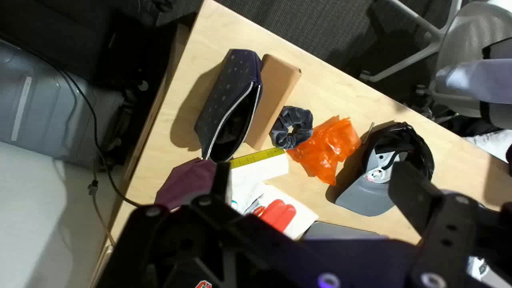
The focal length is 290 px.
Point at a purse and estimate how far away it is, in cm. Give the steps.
Position in the image: (230, 95)
Endpoints: (207, 159), (254, 51)
Size in pixels = sqrt((254 - 207)**2 + (159 - 51)**2) = 118 px
Actual size ~ 19.0 cm
Depth = focal length * actual size / size in pixels = 290 * 19.0 / 118 = 46.7 cm
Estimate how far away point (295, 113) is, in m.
0.57
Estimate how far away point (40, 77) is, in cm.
95.4
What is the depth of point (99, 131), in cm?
109.1
